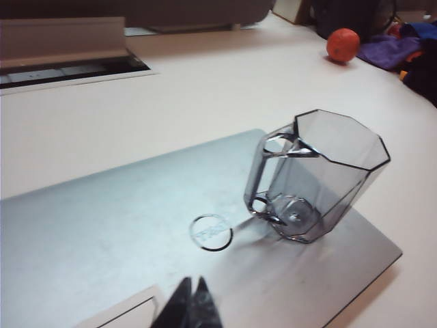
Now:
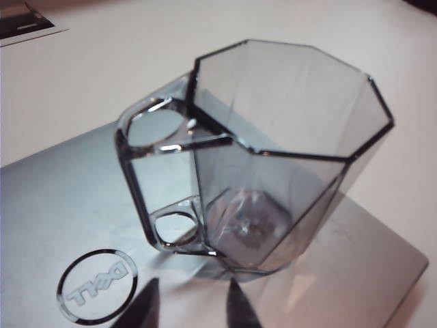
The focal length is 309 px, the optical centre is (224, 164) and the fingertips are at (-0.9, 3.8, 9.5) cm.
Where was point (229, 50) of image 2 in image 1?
[309, 113]
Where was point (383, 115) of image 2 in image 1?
[385, 155]
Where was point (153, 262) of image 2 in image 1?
[239, 226]
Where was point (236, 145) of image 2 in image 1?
[321, 157]
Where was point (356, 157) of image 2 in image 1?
[372, 170]
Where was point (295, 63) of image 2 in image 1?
[341, 124]
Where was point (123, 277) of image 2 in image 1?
[225, 230]
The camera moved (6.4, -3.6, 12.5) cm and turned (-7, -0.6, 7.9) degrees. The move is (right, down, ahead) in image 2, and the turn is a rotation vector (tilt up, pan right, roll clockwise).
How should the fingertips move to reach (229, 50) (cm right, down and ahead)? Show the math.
In image 1: (309, 113)
Lens distortion: small
With the camera's turn undone = (309, 113) rotated by (7, 0.6, -7.9) degrees = (304, 61)
Shift in x = 304 - 229 = 75 px
Pixels from centre = 304 - 224 = 80 px
Depth = (focal length * move right - pixels from centre * move ahead) / shift = (309 * 6.4 - 80 * 12.5) / 75 = (1977.6 - 1000) / 75 = 977.6 / 75 = 13.0 cm
Right of the camera = (x - centre x) * depth / focal length = (229 - 224) * 13.0 / 309 = 0.2 cm
Down from the camera = (y - centre y) * depth / focal length = (50 - 164) * 13.0 / 309 = -4.8 cm
Offset = (right, down, depth) - fingertips = (0.2, -4.8, 13.0) - (-0.9, 3.8, 9.5) = (1.1, -8.6, 3.5) cm
Would the fingertips close on that exact spot? no
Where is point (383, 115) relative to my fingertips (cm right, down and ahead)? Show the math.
In image 1: (385, 155)
Lens distortion: small
With the camera's turn undone = (385, 155) rotated by (7, 0.6, -7.9) degrees = (386, 94)
Shift in y = 94 - 115 = -21 px
Pixels from centre = 94 - 164 = -70 px
Depth = (focal length * move down - pixels from centre * move ahead) / shift = (309 * (-3.6) - (-70) * 12.5) / (-21) = (-1112.4 - (-875)) / (-21) = -237.4 / (-21) = 11.3 cm
Right of the camera = (x - centre x) * depth / focal length = (383 - 224) * 11.3 / 309 = 5.8 cm
Down from the camera = (y - centre y) * depth / focal length = (115 - 164) * 11.3 / 309 = -1.8 cm
Offset = (right, down, depth) - fingertips = (5.8, -1.8, 11.3) - (-0.9, 3.8, 9.5) = (6.7, -5.6, 1.8) cm
Would the fingertips close on that exact spot? no
